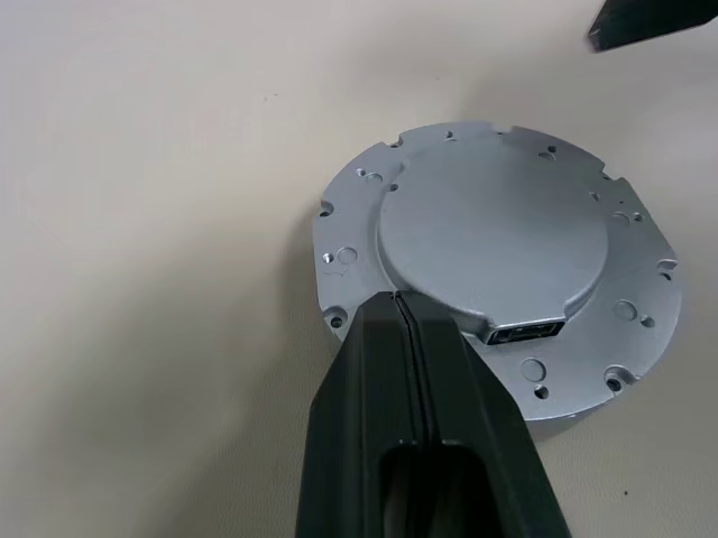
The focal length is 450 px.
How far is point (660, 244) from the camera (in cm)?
11.2
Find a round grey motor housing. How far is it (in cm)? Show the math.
Position in the image: (552, 268)
Opposite edges: (331, 181), (667, 345)
Span in the image = √((667 − 331)² + (345 − 181)²) = 374 px
True span ≈ 9.2 cm
Distance from the camera = focal length × true span / span in the image = 450 × 9.2 / 374 = 11.1 cm
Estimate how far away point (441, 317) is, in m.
0.078
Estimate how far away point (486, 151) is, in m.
0.125
